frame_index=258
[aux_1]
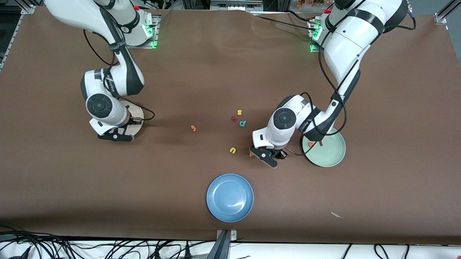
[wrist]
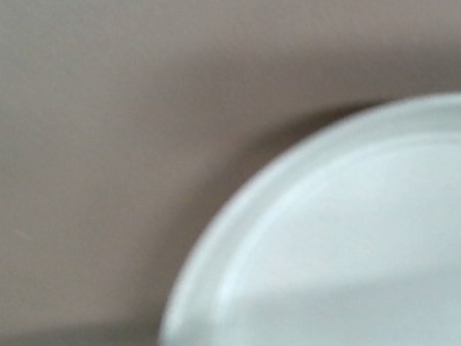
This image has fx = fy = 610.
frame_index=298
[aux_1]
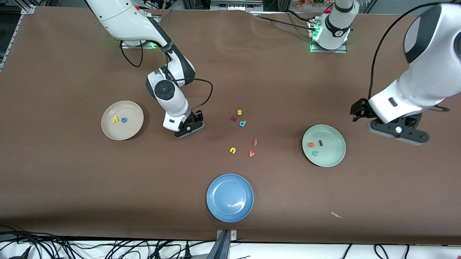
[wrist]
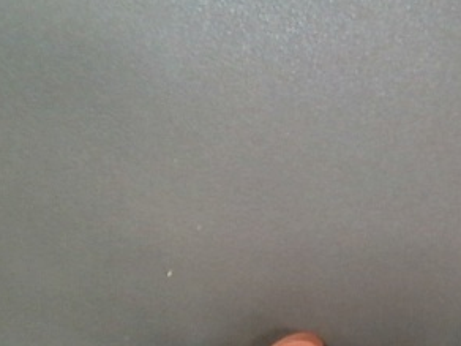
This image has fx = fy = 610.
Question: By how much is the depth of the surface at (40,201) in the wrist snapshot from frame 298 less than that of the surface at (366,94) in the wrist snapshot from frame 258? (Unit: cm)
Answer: 3.3

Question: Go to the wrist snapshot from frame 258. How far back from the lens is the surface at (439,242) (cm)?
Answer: 21.7

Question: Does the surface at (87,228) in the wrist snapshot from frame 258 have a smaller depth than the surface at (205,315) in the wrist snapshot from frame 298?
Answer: nope

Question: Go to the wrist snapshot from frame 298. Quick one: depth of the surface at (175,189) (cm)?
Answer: 16.2

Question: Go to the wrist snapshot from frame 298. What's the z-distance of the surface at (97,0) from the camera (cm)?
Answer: 16.7

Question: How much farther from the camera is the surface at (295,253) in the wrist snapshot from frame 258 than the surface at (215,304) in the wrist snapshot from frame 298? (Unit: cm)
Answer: 5.6

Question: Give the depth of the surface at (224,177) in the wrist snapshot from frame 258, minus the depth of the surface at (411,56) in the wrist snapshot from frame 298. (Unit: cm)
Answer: 6.6

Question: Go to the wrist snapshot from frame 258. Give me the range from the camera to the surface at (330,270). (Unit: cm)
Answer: 21.9

